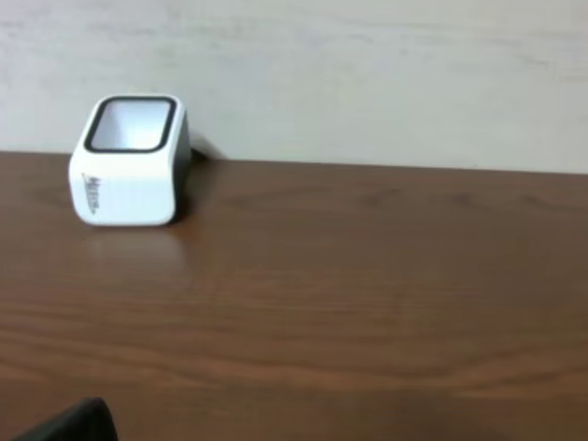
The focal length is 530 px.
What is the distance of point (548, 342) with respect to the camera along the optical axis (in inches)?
13.27

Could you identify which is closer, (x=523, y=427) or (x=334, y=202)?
(x=523, y=427)

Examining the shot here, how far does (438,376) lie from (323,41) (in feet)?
1.239

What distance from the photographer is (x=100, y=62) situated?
23.88 inches

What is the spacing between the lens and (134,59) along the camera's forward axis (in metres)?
0.600

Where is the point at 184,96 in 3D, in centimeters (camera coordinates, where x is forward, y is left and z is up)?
(61.1, 11.7, 13.6)

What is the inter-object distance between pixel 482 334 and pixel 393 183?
250 mm

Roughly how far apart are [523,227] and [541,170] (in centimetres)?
14.6

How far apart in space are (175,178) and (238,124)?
15.1 cm

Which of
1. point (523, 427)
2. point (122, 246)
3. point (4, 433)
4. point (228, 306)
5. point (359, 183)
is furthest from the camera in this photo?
point (359, 183)

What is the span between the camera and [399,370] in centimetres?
32.4

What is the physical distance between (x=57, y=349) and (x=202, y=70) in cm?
34.1

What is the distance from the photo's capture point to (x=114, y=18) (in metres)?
0.583

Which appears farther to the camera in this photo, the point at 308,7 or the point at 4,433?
the point at 308,7

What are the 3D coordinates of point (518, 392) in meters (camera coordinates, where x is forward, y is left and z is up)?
(0.300, -0.136, -0.105)

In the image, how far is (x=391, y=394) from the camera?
0.307m

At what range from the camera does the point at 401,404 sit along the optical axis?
300mm

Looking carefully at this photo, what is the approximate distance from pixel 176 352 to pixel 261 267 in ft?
0.353

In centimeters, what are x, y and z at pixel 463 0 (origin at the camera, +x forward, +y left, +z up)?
(51.9, -17.0, 22.0)

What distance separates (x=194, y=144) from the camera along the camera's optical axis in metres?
0.635

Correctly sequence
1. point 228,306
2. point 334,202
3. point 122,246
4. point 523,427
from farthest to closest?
point 334,202
point 122,246
point 228,306
point 523,427

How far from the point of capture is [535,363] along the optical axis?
32.1 cm

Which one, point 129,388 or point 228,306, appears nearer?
point 129,388
